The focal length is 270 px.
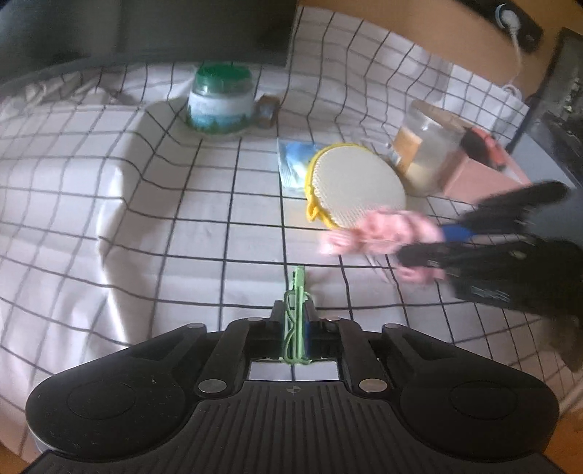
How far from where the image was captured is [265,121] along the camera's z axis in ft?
1.066

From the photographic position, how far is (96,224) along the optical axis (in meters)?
0.187

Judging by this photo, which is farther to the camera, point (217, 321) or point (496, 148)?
point (496, 148)

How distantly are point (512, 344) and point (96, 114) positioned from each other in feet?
1.670

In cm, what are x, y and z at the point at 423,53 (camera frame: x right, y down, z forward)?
(22.3, -32.0, 34.3)

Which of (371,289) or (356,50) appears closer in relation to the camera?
(371,289)

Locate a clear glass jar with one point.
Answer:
(424, 149)

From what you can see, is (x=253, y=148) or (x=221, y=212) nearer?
(x=221, y=212)

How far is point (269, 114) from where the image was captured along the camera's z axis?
315 millimetres

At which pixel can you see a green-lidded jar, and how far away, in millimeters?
(220, 98), 255 millimeters

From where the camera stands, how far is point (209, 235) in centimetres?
21.4

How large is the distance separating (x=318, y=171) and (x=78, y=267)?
8.83 inches

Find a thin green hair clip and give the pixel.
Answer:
(297, 310)

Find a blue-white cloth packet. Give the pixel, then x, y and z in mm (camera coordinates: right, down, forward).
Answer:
[293, 164], at (1, -82, 282)

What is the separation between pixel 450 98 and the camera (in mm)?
433

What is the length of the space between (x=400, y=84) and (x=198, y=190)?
1.332 ft

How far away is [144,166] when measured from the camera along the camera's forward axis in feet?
0.744

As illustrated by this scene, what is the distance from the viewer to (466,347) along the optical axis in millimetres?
187

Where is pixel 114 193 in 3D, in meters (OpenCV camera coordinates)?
(-0.152, -0.041, 0.195)

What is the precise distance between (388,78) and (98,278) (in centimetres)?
50.5

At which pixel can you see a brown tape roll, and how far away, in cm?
(267, 111), 31.4 cm

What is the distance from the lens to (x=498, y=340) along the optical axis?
0.644 feet

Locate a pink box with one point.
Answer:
(480, 175)
